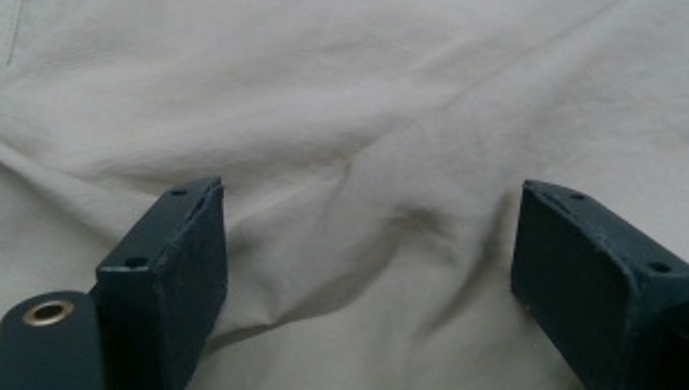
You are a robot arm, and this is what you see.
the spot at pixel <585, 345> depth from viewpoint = 7.8 cm.
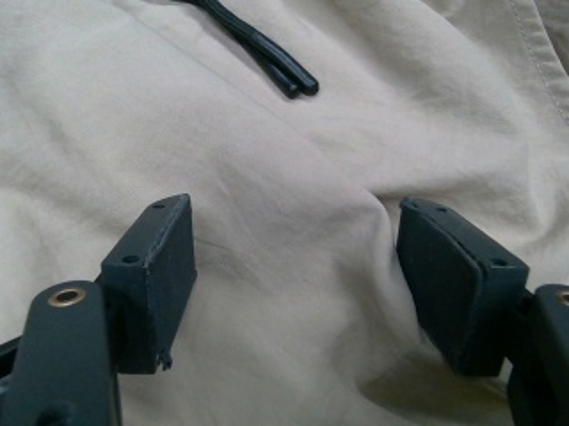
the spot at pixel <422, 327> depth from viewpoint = 9.3 cm.
